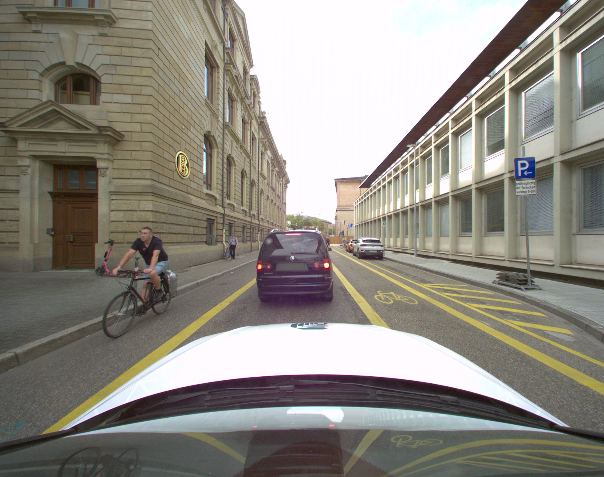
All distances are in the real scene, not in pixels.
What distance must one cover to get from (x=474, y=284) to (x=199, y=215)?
40.9ft

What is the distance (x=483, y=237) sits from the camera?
11399 millimetres

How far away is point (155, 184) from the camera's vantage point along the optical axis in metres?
8.55

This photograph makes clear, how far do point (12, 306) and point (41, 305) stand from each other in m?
0.37

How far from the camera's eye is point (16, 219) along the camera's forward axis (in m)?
7.96

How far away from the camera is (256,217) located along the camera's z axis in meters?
25.2

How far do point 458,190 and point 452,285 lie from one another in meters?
7.67

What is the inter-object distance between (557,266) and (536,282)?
1.29m

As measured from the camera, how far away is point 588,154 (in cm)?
698

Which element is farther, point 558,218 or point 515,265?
point 515,265

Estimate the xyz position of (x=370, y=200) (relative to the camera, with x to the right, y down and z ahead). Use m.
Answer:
(9.42, -5.34, 32.99)

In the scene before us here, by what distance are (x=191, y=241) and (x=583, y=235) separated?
1496 centimetres

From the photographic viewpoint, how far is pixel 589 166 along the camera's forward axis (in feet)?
23.1

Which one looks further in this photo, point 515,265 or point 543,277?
point 515,265

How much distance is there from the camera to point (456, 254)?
13073 mm

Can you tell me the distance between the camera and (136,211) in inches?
326

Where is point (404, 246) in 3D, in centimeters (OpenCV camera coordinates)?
(923, 83, 2115)

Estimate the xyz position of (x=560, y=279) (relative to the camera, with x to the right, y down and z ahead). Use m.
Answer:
(8.60, 1.41, 7.65)

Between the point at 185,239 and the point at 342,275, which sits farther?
the point at 185,239

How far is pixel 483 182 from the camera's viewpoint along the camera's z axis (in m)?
11.0

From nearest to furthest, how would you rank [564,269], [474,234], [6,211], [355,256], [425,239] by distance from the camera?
[564,269]
[6,211]
[474,234]
[425,239]
[355,256]

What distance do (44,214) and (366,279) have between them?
11.9 metres

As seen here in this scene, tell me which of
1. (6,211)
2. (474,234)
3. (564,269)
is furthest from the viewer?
(474,234)
